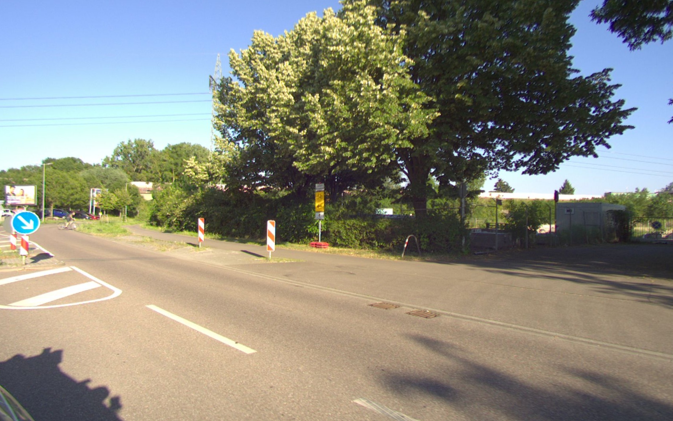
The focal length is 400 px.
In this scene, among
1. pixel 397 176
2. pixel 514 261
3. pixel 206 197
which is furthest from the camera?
pixel 206 197

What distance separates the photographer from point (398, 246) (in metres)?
16.0

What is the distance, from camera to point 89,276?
8883 mm

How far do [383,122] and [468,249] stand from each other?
6.23 metres

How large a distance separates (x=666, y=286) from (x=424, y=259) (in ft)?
21.2

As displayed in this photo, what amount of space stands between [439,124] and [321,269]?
24.1 ft

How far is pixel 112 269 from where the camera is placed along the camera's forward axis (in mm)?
10027

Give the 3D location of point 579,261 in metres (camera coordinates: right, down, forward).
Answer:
(8.16, 1.67, 13.65)

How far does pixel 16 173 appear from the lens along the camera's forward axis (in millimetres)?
66634

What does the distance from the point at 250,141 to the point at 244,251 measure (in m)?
9.07

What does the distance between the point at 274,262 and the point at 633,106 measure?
1331 centimetres

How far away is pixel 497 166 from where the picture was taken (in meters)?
22.5

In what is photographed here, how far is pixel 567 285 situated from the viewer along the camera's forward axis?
353 inches

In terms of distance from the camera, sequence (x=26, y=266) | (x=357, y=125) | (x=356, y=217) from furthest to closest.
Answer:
1. (x=356, y=217)
2. (x=357, y=125)
3. (x=26, y=266)

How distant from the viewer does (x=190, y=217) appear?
1150 inches

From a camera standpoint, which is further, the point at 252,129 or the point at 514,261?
the point at 252,129

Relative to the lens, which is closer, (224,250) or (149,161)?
(224,250)

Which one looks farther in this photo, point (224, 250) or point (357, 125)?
point (224, 250)

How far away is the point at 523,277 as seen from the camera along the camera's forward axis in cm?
999

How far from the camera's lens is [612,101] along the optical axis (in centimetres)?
1414

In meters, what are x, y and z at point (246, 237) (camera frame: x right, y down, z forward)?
(-5.37, 1.56, 23.33)

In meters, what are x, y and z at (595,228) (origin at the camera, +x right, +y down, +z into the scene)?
(17.93, 1.18, 28.30)

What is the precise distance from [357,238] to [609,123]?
10160 mm
